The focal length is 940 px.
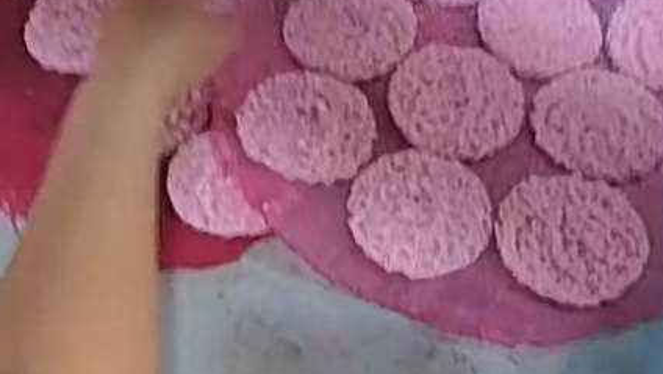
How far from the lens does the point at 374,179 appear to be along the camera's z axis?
0.548m

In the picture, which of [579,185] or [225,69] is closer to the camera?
[579,185]

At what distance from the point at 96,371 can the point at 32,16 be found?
341 millimetres

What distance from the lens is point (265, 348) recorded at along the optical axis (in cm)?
49.2

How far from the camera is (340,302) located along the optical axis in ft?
1.660

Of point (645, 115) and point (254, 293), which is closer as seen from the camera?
point (254, 293)

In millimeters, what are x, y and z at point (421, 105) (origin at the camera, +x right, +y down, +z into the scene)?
(55, -49, 575)

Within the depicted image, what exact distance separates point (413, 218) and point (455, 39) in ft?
0.456

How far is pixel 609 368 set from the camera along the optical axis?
47.9cm

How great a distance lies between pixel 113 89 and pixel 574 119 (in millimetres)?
281

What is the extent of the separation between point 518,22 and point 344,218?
186 millimetres

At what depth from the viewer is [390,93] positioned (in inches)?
22.79

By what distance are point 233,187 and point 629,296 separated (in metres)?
0.227

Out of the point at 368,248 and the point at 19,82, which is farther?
the point at 19,82

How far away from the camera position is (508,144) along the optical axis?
56.4 centimetres

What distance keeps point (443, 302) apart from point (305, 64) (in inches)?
7.06

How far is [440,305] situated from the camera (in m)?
0.502

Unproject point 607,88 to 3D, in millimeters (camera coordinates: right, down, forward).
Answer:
(170, -60, 583)

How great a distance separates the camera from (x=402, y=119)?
1.873ft

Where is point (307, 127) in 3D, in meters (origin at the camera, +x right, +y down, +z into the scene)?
(-0.014, -0.035, 0.564)

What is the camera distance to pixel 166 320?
50.2 centimetres
